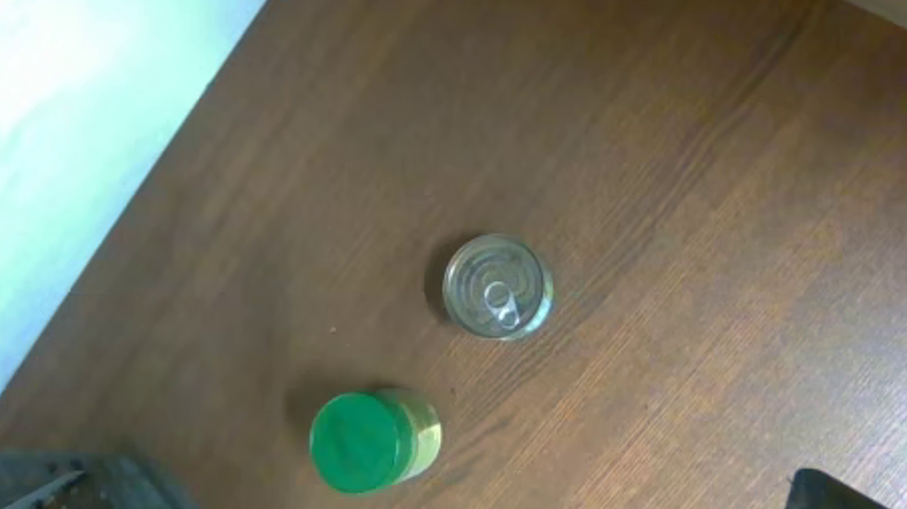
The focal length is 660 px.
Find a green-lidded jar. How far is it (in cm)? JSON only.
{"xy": [379, 431], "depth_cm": 42.2}
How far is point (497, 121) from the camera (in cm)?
51.6
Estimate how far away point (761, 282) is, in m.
0.437
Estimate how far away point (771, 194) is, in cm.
44.3
